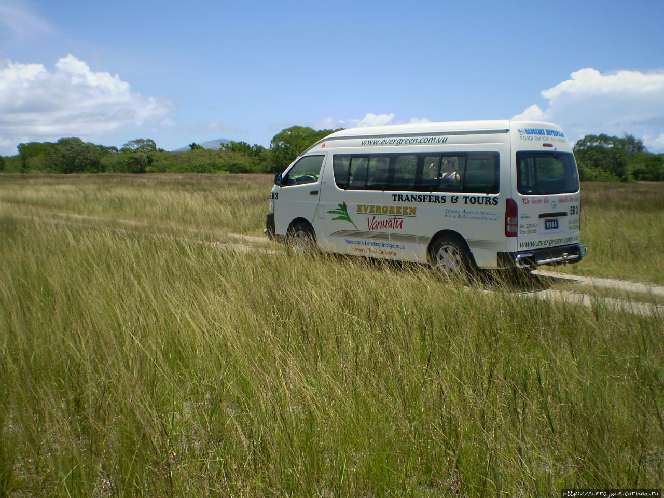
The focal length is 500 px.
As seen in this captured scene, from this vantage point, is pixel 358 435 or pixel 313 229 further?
pixel 313 229

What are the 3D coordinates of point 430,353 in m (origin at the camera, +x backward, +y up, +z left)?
(-3.65, -0.76, -0.72)

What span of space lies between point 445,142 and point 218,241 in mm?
4530

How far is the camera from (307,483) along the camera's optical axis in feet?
8.02

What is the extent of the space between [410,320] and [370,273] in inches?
73.5

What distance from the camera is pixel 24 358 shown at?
146 inches

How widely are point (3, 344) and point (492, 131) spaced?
6.64m

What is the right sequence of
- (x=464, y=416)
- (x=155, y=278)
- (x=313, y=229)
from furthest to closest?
(x=313, y=229) → (x=155, y=278) → (x=464, y=416)

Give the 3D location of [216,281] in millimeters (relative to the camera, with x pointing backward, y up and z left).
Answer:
(-5773, -375, 1335)

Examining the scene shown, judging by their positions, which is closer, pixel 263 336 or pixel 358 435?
pixel 358 435

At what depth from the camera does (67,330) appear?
4.09 metres

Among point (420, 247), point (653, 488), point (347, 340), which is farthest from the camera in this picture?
point (420, 247)

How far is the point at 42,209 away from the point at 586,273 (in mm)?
19554

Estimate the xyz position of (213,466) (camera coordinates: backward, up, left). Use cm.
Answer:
(-260, -113, 61)

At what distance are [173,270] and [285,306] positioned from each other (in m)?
2.26

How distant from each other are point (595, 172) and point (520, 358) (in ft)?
179

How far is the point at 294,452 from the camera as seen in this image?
8.61 ft

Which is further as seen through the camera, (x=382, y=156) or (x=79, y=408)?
(x=382, y=156)

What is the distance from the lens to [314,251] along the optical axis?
8.45 meters

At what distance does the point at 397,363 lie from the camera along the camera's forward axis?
11.8 ft

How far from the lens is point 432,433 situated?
2.79 m

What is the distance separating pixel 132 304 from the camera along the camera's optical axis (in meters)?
4.69

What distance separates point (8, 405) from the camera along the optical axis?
311 centimetres
